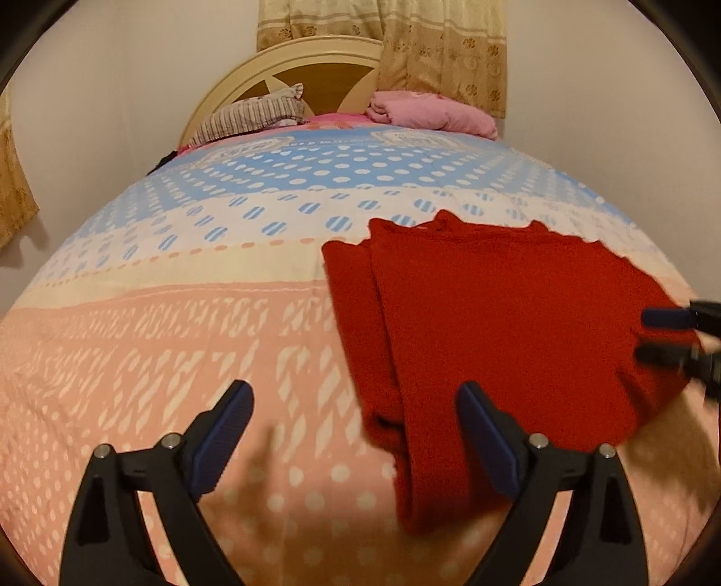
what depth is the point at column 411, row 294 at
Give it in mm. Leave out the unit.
187
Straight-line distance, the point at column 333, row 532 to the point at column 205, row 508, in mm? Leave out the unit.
67
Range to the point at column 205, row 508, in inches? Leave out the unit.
3.9
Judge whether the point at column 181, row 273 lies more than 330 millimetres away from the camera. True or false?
False
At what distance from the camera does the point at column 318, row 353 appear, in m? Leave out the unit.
0.174
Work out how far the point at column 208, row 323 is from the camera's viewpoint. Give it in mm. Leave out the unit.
194
